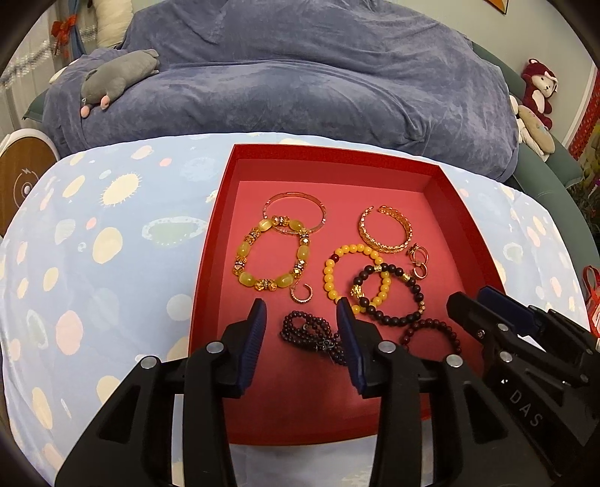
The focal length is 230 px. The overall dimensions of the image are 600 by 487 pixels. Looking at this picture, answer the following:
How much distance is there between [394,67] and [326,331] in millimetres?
1162

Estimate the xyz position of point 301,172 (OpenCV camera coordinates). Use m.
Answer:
(0.001, -0.078, 0.245)

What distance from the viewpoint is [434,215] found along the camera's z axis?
251mm

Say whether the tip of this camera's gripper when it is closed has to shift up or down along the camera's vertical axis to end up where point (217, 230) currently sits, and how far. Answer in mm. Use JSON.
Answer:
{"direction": "up", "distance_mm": 45}

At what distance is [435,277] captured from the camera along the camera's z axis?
20.0 centimetres

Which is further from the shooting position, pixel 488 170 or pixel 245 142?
pixel 488 170

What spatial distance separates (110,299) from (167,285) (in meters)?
0.065

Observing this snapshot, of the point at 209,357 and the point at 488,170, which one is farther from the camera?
the point at 488,170

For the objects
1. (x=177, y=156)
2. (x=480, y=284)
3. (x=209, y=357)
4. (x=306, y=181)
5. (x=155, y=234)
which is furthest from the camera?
(x=177, y=156)

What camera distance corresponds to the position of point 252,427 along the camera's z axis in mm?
118

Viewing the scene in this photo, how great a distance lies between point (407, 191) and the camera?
26.9 cm

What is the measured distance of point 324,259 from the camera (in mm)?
202

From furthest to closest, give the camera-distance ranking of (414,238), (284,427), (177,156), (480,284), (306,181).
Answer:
1. (177,156)
2. (306,181)
3. (414,238)
4. (480,284)
5. (284,427)

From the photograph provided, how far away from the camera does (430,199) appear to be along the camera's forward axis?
0.257 meters

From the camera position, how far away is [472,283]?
183 millimetres

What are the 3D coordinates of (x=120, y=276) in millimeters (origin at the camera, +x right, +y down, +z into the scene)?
(-170, 31, 168)

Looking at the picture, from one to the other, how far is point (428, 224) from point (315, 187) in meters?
0.139

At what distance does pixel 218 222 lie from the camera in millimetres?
170

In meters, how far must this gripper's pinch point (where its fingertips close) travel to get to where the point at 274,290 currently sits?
0.052

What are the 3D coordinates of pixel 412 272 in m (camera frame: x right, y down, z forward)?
(0.106, 0.027, 0.200)

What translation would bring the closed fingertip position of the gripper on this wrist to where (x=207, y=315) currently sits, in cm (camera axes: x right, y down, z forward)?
(-6.1, 1.2, 0.6)

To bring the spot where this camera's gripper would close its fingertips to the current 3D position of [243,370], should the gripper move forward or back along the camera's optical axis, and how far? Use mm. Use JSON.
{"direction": "back", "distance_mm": 60}

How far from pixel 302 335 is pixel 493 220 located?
1.124 ft

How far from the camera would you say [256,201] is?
23.2 cm

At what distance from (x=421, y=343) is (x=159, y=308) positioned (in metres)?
0.219

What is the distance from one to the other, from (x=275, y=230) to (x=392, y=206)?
0.449 feet

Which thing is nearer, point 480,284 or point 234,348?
point 234,348
